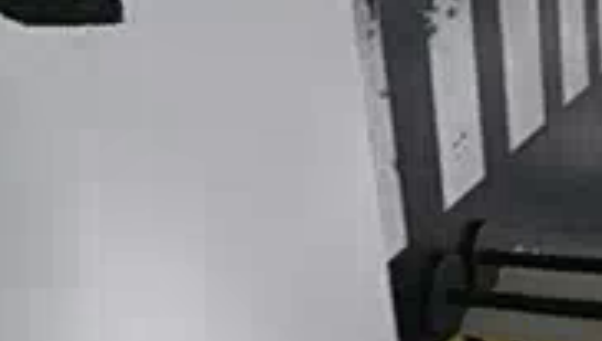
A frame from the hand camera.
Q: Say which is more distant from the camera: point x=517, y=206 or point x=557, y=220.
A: point x=557, y=220
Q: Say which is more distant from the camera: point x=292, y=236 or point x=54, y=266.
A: point x=292, y=236
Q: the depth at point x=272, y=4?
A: about 48.0 centimeters
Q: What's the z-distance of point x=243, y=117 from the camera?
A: about 45.7 centimeters
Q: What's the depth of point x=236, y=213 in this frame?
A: about 45.4 centimeters
